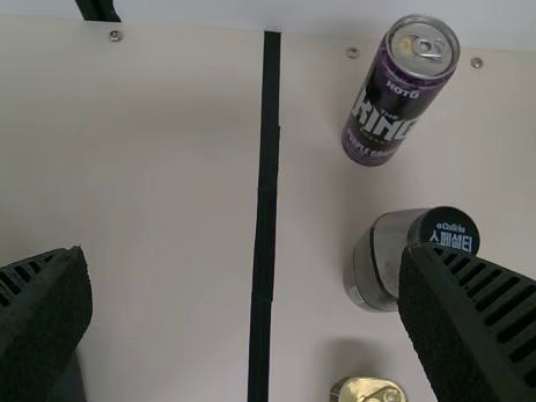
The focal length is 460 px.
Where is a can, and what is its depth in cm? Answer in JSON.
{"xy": [417, 58], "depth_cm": 32.1}
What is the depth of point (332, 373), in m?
0.403
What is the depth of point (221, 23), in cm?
48.8
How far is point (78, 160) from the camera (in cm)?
44.2
